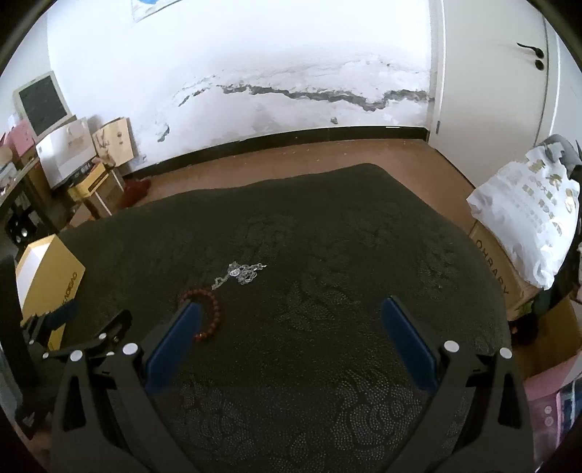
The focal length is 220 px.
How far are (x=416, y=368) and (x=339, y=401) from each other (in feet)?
0.462

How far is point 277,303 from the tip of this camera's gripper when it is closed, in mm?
120

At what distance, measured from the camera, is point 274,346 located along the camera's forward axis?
208 millimetres

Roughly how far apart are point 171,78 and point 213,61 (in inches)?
11.92

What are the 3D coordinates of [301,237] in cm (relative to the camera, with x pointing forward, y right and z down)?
(30.5, 1.2, -0.2)

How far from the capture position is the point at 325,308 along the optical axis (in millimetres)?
232

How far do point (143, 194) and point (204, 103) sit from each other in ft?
2.487

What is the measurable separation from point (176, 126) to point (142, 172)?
1.683ft

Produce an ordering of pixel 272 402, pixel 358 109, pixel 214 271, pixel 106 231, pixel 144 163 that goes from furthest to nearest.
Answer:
pixel 144 163
pixel 358 109
pixel 106 231
pixel 214 271
pixel 272 402

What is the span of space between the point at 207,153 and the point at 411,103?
153.8 centimetres

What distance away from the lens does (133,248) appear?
1.092 ft

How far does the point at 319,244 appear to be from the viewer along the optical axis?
0.292 m

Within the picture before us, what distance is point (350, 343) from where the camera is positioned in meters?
0.202

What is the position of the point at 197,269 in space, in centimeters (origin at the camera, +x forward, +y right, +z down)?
(28.6, -13.1, 4.3)

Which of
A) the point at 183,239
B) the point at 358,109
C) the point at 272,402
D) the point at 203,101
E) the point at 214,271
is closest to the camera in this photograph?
the point at 272,402

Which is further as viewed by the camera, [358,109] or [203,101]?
[358,109]

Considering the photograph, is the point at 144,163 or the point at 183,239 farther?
the point at 144,163

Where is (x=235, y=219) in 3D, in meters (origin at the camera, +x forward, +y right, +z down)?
(0.345, -0.090, -0.030)

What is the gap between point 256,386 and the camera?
0.181m

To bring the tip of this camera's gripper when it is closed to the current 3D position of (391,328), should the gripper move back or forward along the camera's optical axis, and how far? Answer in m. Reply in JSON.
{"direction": "back", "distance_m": 0.038}

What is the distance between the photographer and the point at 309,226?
1.037 ft

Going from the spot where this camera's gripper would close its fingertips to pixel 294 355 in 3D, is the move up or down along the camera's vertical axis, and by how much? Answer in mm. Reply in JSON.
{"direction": "down", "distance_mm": 79}

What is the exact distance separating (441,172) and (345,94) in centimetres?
79.8

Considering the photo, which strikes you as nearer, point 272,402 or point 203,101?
point 272,402

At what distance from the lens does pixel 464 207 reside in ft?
2.981

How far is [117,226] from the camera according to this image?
1.275 feet

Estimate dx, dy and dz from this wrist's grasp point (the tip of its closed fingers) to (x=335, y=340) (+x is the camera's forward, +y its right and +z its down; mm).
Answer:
(77, 42, 66)
